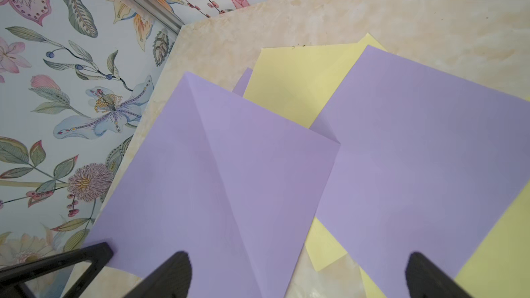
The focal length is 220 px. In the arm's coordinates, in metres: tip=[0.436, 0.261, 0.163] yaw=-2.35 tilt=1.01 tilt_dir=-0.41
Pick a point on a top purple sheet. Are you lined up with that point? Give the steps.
Top purple sheet: at (447, 144)
Where the gripper would land if lowered vertically: (379, 263)
Gap right in the image ≈ 0.077 m
Gap up in the image ≈ 0.094 m
Image right, in the arm's axes = (cos(yaw), sin(yaw)) = (cos(-2.35), sin(-2.35)) = (-0.703, -0.711)
Image up, in the arm's axes = (-sin(yaw), cos(yaw)) = (0.711, -0.703)
Move = gap right × image right + gap up × image up = 0.077 × (-0.703, -0.711) + 0.094 × (0.711, -0.703) = (0.013, -0.121) m
New position = tip + move = (0.436, 0.261) + (0.013, -0.121) = (0.449, 0.140) m
Distance to move = √(0.013² + (-0.121)²) = 0.122 m
Lined up (within 0.02 m)? 0.122 ≥ 0.02, so no
